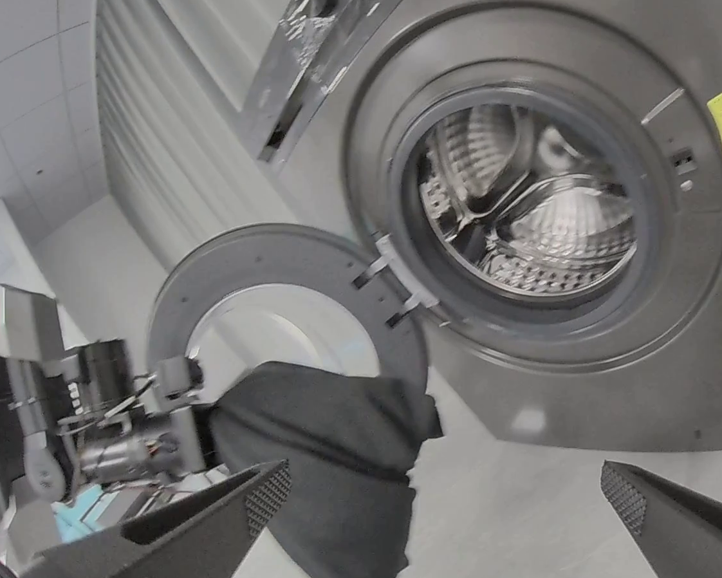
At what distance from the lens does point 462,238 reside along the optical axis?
0.658 metres

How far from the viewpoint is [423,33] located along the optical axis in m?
0.265

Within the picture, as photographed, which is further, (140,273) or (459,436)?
(140,273)

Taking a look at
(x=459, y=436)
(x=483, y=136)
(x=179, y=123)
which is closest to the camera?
(x=483, y=136)

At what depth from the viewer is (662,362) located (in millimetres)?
284

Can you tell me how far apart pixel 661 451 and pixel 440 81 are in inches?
24.30

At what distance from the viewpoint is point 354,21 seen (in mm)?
287

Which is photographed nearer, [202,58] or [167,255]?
[202,58]

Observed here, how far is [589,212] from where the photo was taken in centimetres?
51.0

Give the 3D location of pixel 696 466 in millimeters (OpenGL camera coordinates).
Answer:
(491, -277, -303)

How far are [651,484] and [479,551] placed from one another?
620 millimetres

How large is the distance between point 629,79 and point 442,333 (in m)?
0.432

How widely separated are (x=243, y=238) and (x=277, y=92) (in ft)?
0.659

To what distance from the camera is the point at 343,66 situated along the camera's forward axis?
0.333m

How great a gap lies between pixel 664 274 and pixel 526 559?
502 millimetres

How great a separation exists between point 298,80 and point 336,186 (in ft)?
0.498

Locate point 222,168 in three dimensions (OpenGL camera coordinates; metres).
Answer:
(-0.715, 0.597, -1.636)

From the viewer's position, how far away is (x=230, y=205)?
1.801 metres

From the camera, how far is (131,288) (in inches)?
144.10

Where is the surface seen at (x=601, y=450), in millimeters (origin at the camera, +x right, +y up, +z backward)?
(411, -290, -451)

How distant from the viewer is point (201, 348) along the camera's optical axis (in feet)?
1.597

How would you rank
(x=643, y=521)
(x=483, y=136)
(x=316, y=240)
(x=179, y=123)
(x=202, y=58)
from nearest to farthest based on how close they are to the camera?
(x=643, y=521) → (x=316, y=240) → (x=483, y=136) → (x=202, y=58) → (x=179, y=123)

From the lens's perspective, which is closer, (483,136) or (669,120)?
(669,120)
